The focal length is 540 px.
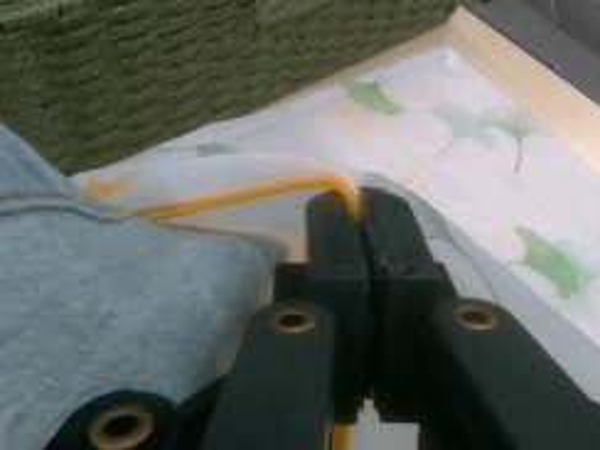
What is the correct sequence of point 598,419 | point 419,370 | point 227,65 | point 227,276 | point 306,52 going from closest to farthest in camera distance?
point 598,419 < point 419,370 < point 227,276 < point 227,65 < point 306,52

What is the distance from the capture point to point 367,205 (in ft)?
0.358

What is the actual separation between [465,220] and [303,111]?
13.5 centimetres

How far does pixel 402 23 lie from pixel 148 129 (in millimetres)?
226

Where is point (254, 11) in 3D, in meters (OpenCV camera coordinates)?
(-0.027, -0.126, 0.307)

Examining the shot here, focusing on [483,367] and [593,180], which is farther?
[593,180]

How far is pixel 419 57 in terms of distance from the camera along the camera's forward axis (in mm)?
437

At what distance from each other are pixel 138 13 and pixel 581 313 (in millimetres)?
302

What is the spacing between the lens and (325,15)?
35.3 centimetres

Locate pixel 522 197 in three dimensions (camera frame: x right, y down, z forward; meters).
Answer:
(0.154, -0.019, 0.368)

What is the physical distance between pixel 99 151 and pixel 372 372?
0.867 ft

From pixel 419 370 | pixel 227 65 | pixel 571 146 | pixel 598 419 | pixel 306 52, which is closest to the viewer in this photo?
pixel 598 419

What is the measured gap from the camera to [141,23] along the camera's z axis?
263 mm

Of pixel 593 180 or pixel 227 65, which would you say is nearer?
pixel 227 65

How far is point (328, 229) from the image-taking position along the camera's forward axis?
0.095 metres

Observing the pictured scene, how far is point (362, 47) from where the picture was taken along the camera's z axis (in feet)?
1.341

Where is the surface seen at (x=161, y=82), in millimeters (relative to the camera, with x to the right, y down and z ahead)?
(-79, -81, 300)

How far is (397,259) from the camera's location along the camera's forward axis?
0.085 meters

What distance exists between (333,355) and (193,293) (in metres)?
0.065

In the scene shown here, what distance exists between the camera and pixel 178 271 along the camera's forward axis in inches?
5.08

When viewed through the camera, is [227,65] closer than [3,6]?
Yes

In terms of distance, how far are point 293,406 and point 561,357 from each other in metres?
0.293

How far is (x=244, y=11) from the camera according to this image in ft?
0.992
